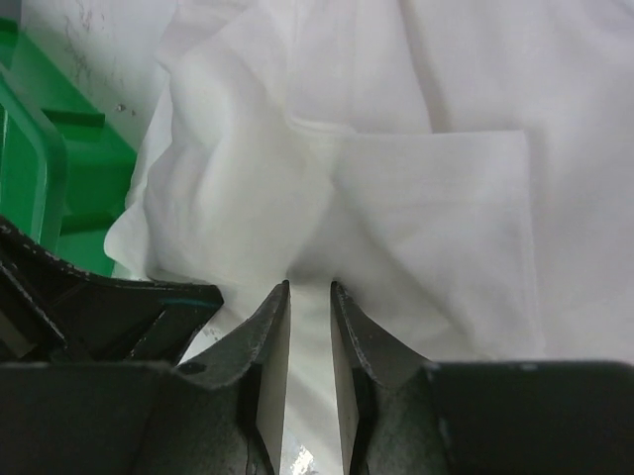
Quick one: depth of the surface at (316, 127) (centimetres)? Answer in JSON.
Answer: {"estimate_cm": 16.0}
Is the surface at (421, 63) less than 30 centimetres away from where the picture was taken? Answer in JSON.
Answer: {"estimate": true}
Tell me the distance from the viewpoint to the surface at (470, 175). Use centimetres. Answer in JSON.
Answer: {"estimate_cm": 13.3}
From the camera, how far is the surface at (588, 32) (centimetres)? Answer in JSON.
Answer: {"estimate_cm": 11.2}
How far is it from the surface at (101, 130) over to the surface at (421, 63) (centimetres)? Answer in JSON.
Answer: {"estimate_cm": 21.4}
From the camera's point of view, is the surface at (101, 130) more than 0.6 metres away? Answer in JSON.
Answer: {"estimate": false}
